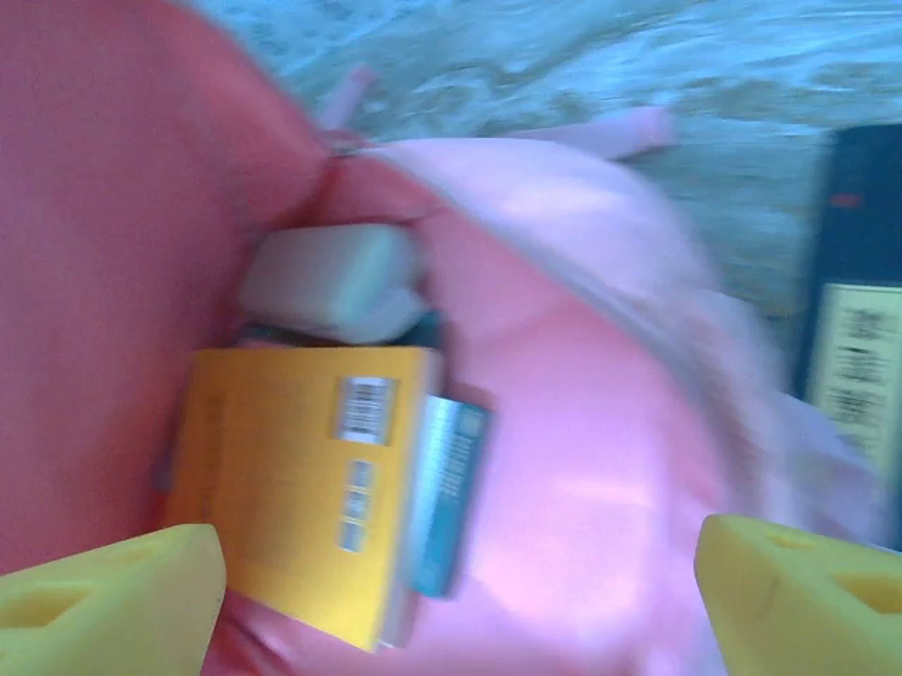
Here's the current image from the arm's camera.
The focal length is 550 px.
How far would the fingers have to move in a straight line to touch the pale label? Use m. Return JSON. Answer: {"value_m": 0.225}
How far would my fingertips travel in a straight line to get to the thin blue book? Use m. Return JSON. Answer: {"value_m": 0.151}
